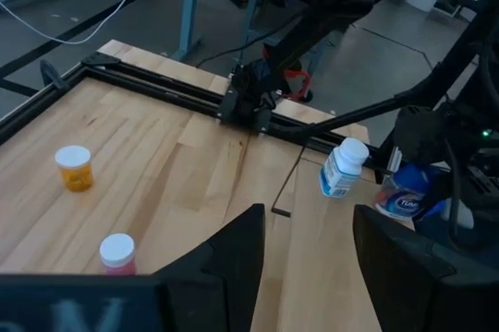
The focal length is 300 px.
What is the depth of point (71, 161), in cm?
44.5
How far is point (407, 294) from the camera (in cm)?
7.0
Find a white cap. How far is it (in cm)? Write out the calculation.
Location: (118, 247)
Endpoints: (116, 233), (116, 266)
Apparent span = 266 - 233 = 33 px
True span ≈ 4.2 cm
Depth = focal length × true span / apparent span = 300 × 4.2 / 33 = 38.2 cm
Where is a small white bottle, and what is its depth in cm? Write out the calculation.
Location: (340, 171)
Endpoints: (326, 196), (359, 141)
Apparent span = √((359 - 326)² + (196 - 141)²) = 64 px
True span ≈ 9.3 cm
Depth = focal length × true span / apparent span = 300 × 9.3 / 64 = 43.6 cm
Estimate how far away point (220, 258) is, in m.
0.07
